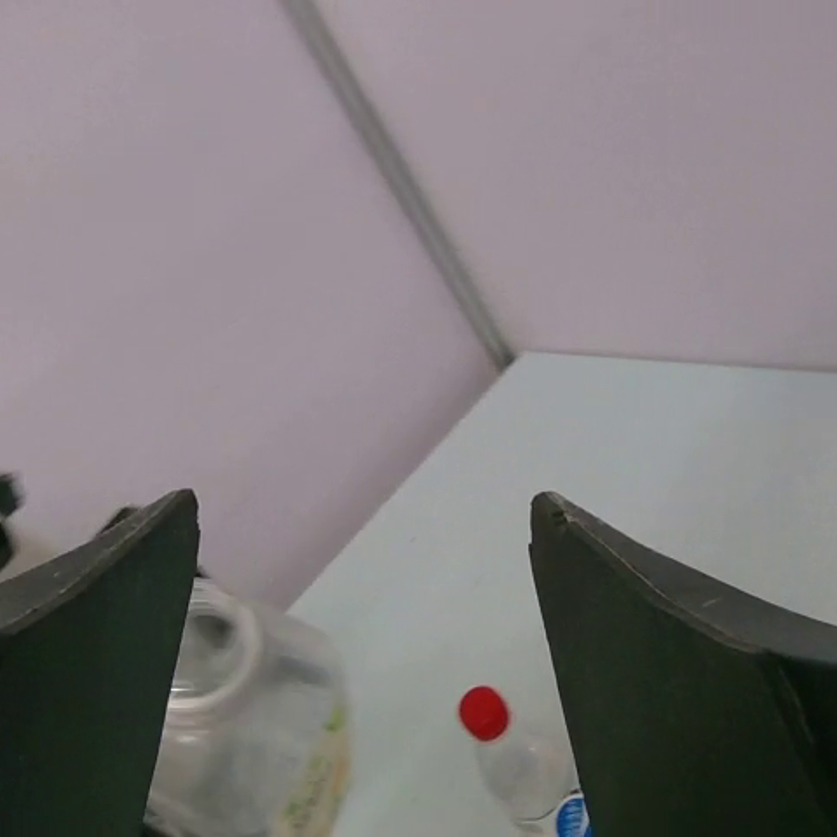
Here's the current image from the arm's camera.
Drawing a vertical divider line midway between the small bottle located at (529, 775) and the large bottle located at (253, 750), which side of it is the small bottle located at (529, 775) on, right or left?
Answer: right
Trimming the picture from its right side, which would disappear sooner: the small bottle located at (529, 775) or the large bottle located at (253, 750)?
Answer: the small bottle
